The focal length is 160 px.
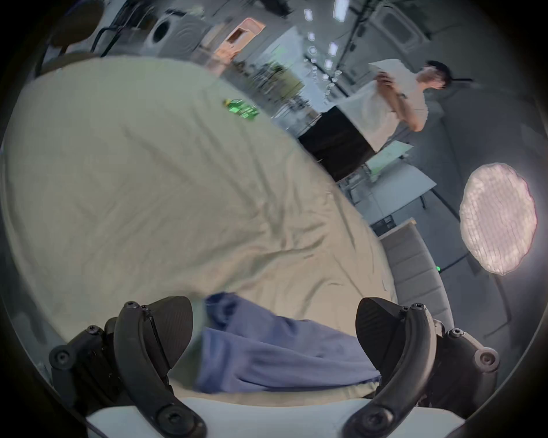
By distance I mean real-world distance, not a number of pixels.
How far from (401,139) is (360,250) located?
20.670 feet

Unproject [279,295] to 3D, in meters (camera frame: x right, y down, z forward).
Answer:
(0.010, 0.133, 0.267)

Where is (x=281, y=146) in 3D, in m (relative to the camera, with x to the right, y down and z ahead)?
(0.036, -0.334, 0.715)

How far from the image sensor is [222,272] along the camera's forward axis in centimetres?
21.9

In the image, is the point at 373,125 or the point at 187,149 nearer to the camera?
the point at 187,149

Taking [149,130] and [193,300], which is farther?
[149,130]

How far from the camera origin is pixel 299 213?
1.567 ft

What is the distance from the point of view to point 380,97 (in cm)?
61.8

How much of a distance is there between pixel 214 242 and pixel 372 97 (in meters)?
1.026

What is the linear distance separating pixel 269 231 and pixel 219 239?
0.118m

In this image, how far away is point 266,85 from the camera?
4.559 metres

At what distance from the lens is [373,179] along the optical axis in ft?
11.181

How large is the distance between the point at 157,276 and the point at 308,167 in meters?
0.827

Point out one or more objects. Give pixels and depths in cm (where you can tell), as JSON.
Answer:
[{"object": "sheet", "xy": [154, 183], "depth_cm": 20.6}, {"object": "short-sleeved shirt", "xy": [278, 351]}]

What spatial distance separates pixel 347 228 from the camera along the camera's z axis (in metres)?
0.785

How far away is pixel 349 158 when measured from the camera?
2.946 feet

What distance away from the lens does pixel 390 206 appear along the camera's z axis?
2.640 m

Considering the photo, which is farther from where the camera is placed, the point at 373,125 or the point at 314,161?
the point at 314,161
